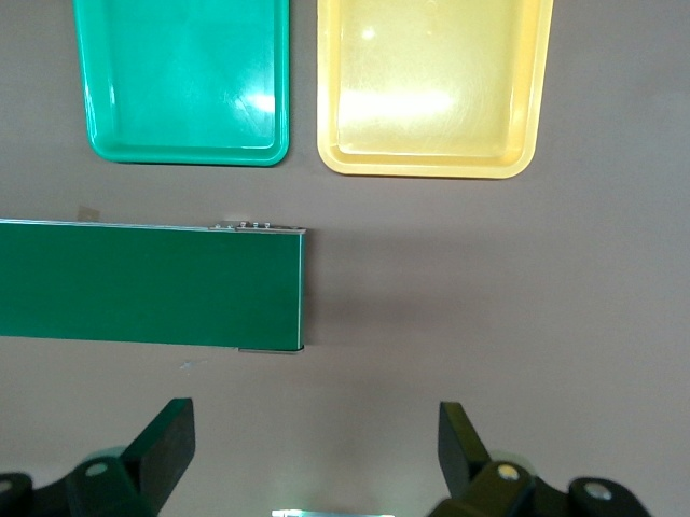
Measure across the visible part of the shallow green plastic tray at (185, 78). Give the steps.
True size ≈ 25.2 cm
Opposite edges: (83, 82), (288, 82)
Size in the image = 288 - 83 = 205 px
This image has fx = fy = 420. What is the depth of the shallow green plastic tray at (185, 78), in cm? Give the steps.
Depth = focal length × true size / size in the image = 420 × 25.2 / 205 = 51.6 cm
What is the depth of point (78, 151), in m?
0.547
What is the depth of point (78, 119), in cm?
53.7
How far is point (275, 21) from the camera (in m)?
0.499
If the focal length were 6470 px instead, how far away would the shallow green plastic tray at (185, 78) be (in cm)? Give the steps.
Depth = focal length × true size / size in the image = 6470 × 25.2 / 205 = 795.3 cm
